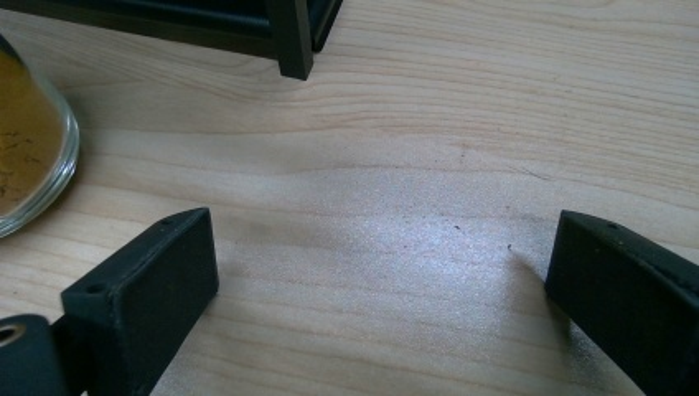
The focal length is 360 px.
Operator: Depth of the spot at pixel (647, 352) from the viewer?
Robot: 6.9 cm
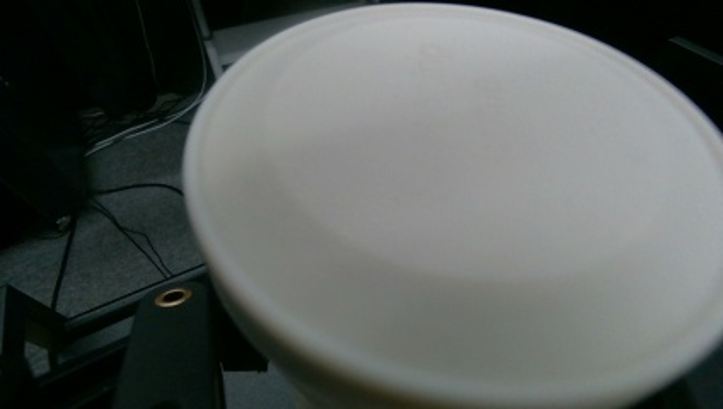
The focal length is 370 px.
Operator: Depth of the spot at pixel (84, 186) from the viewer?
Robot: 157.6 cm
